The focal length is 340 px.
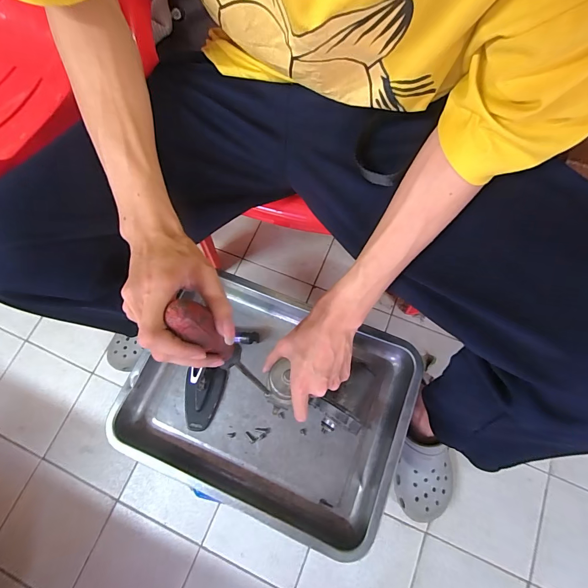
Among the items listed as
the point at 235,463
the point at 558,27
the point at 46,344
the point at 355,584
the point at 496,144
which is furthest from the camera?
the point at 46,344

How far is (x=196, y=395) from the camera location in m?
0.504

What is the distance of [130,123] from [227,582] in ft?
2.666

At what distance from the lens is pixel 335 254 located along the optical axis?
2.865 feet

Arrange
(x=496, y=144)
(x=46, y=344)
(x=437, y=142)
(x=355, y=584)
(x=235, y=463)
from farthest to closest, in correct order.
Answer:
(x=46, y=344) → (x=355, y=584) → (x=235, y=463) → (x=437, y=142) → (x=496, y=144)

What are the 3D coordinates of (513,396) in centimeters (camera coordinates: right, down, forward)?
(18.8, 8.8, 28.8)

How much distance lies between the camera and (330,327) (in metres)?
0.378

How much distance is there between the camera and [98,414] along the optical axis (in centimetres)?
77.8

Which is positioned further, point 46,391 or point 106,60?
point 46,391

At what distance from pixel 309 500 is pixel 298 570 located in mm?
326

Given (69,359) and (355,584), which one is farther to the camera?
(69,359)

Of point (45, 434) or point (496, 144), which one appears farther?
point (45, 434)

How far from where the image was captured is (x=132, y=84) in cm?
32.0

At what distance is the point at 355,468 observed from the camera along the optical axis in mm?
480

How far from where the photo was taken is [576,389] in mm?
247

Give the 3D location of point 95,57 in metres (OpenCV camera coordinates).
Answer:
(-0.178, -0.212, 0.301)

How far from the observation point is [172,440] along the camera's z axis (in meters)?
0.507

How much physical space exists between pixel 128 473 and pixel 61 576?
0.703 ft

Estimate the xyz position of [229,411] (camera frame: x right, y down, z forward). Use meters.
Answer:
(-0.099, 0.181, 0.515)

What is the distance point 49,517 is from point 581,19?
1057mm

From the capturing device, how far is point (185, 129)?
0.372m

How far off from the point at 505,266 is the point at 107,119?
388 mm

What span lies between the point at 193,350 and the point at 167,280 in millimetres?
58
